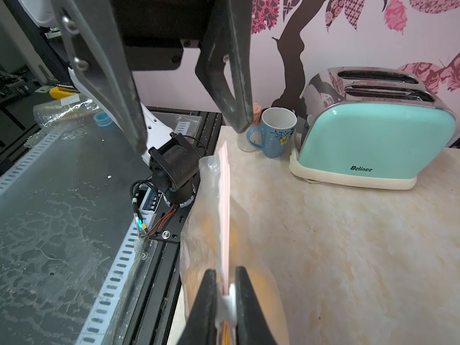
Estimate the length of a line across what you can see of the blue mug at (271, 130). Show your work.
Physical size: about 7.8 cm
Opposite edges: (259, 125), (290, 138)
Apparent size = sqrt((290 - 259)^2 + (138 - 125)^2) = 34 px
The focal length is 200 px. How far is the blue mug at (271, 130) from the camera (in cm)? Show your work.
Depth = focal length * physical size / apparent size = 200 * 7.8 / 34 = 45.9 cm
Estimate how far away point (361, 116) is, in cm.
34.9
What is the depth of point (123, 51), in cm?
8.6
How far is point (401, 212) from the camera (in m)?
0.423
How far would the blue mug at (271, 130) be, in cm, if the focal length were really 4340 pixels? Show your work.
Depth = focal length * physical size / apparent size = 4340 * 7.8 / 34 = 995.6 cm
